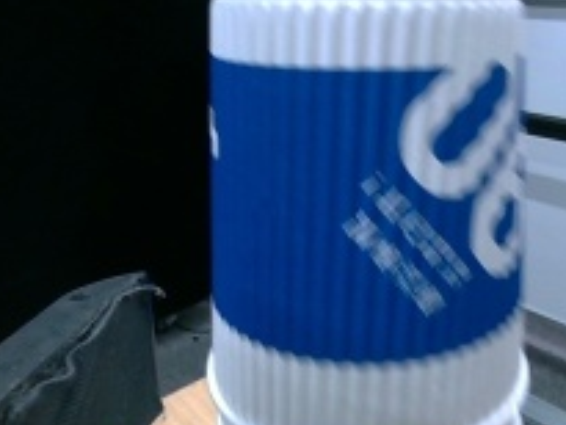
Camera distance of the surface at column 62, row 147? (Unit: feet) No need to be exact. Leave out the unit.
4
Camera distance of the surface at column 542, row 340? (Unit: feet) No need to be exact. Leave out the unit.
5
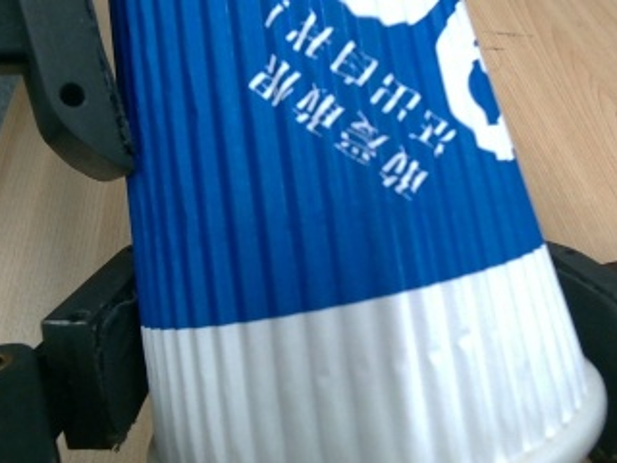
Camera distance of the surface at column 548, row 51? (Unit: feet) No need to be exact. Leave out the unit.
1
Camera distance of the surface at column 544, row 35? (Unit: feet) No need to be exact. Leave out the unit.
1
